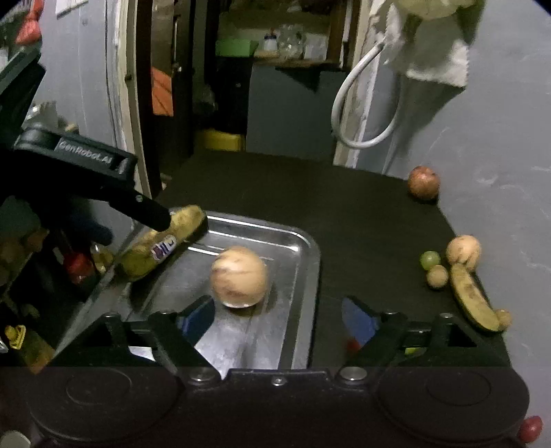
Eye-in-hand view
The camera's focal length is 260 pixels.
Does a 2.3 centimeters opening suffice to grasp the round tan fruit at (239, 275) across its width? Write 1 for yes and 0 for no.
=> 0
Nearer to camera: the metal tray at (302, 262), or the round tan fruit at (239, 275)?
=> Looks like the round tan fruit.
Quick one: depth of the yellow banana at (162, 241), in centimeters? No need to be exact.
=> The depth is 25 centimeters.
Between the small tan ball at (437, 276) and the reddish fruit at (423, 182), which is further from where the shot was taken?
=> My answer is the reddish fruit.
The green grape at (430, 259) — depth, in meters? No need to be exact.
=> 0.28 meters or so.
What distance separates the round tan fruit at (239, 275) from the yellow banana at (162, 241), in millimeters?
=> About 104 millimeters.
